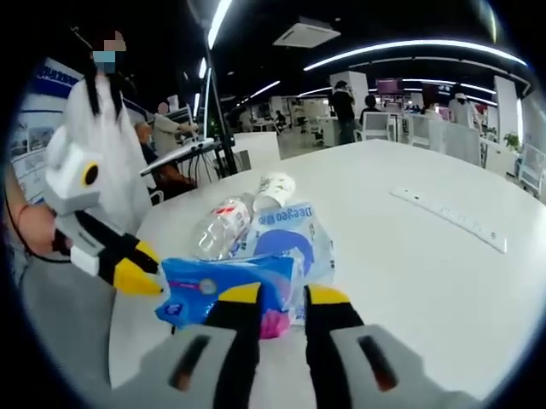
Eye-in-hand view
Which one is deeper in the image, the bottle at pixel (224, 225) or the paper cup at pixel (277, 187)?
The paper cup is more distant.
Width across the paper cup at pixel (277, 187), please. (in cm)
It measures about 5.6 centimeters.
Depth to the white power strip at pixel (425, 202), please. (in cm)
Around 27.9 centimeters.
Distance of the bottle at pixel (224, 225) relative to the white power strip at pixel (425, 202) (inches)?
Close to 14.9 inches.
